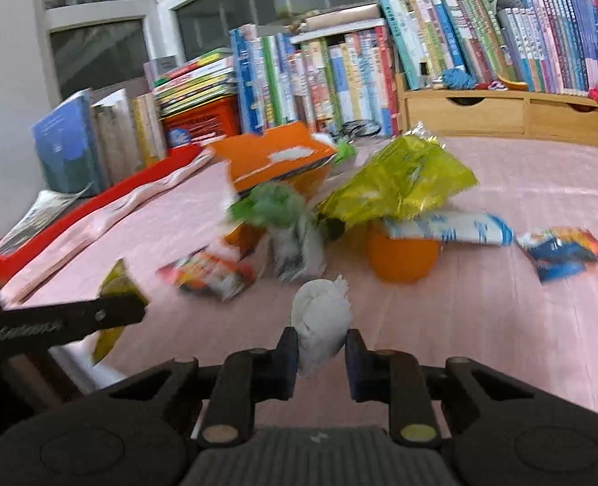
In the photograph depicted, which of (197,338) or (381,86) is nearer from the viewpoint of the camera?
(197,338)

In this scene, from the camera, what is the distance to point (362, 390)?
0.083m

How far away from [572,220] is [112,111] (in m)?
0.849

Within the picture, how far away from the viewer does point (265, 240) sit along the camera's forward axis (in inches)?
10.35

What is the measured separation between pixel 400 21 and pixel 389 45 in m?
0.068

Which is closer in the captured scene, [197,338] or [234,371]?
[234,371]

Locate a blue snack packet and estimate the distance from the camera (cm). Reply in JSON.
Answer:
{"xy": [567, 248], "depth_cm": 19.1}

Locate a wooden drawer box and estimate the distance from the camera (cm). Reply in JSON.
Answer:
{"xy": [502, 114], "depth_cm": 52.8}

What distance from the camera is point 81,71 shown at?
736 mm

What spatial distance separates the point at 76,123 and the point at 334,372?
26.67 inches

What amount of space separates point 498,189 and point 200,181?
0.493m

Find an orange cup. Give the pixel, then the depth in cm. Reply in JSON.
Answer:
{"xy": [402, 256], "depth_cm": 22.0}

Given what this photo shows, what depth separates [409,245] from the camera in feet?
0.715

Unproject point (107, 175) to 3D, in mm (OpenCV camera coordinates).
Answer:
(-411, -146, 638)

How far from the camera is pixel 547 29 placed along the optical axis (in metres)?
0.417

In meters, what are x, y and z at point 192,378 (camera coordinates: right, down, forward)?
(-0.028, 0.035, 0.081)

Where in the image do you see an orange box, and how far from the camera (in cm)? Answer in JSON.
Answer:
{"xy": [274, 160], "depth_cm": 27.2}

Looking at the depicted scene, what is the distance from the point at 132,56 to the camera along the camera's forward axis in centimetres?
88.7

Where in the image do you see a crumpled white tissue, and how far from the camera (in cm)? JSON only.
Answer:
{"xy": [322, 315], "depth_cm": 11.5}

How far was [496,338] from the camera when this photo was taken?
16.8 cm

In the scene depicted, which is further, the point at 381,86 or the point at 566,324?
the point at 381,86

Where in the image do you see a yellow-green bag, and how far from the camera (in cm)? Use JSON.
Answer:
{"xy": [397, 182], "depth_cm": 22.6}

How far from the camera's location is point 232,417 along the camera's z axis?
6.1 cm
